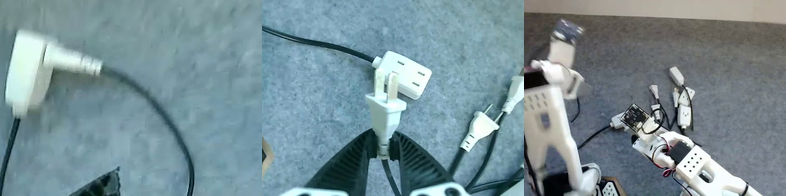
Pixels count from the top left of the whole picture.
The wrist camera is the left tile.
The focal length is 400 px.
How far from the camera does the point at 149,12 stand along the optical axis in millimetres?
281

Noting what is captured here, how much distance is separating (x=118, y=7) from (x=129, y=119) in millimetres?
79

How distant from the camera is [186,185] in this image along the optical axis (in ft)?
0.881

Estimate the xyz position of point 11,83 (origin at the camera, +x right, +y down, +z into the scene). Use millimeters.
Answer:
(-82, -9, 276)

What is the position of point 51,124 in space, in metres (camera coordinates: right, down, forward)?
(-0.060, 0.020, 0.302)

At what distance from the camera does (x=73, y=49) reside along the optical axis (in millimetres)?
298

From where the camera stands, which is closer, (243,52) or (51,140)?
(243,52)

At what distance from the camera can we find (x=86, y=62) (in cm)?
27.6

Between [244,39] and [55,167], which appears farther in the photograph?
[55,167]

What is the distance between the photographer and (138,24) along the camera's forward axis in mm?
283

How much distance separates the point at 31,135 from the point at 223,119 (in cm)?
14.6

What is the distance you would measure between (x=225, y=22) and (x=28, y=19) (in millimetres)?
147

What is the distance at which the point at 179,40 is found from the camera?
27.4cm

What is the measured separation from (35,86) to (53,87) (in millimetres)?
29

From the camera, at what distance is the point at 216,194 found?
26.2 cm

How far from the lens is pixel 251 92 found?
25.8 cm

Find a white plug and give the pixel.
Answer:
(30,72)
